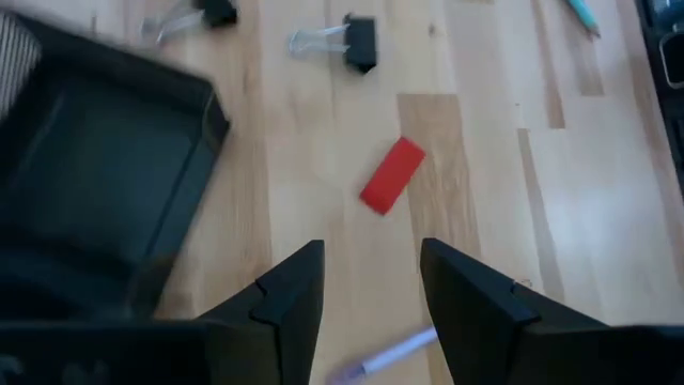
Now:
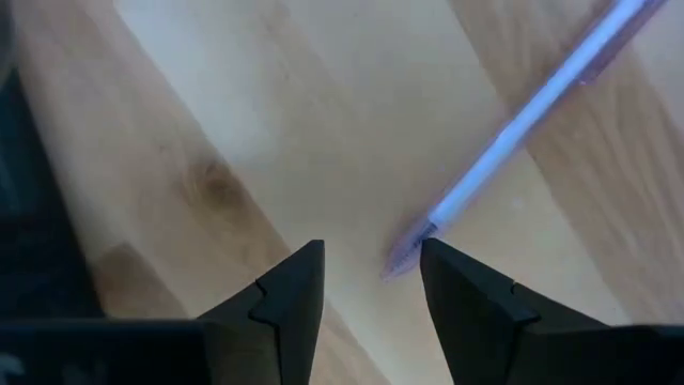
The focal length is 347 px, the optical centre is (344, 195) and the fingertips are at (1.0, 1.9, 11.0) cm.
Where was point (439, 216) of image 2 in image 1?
[370, 368]
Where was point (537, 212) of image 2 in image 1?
out of view
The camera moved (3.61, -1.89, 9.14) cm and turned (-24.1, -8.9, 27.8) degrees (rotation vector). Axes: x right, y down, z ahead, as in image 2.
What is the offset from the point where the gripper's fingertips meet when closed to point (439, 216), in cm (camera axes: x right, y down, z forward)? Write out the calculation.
Same point in image 1: (370, 368)
Lens distortion: small
Corrected for the turn = (370, 368) rotated by (24.1, 8.9, -27.8) degrees = (459, 176)
Parallax in y = 176 - 216 = -40 px
Pixels from centre = 176 - 195 = -19 px
Depth = (focal length * move down - pixels from centre * move ahead) / parallax = (347 * (-1.89) - (-19) * 9.14) / (-40) = (-655.83 - (-173.66)) / (-40) = -482.17 / (-40) = 12.1 cm
Right of the camera = (x - centre x) * depth / focal length = (439 - 344) * 12.1 / 347 = 3.3 cm
Down from the camera = (y - centre y) * depth / focal length = (216 - 195) * 12.1 / 347 = 0.7 cm
From the fingertips = (right, down, depth) - fingertips = (3.3, 0.7, 12.1) - (1.0, 1.9, 11.0) = (2.3, -1.2, 1.1) cm
Would closing now pinch that exact spot? maybe
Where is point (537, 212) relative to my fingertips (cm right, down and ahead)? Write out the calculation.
Same point in image 1: out of view, so can't triangulate
Estimated depth ~ 12.3 cm
Right of the camera = (x - centre x) * depth / focal length = (537 - 344) * 12.3 / 347 = 6.8 cm
Down from the camera = (y - centre y) * depth / focal length = (212 - 195) * 12.3 / 347 = 0.6 cm
From the fingertips = (right, down, depth) - fingertips = (6.8, 0.6, 12.3) - (1.0, 1.9, 11.0) = (5.8, -1.3, 1.3) cm
Would closing now pinch that exact spot? no
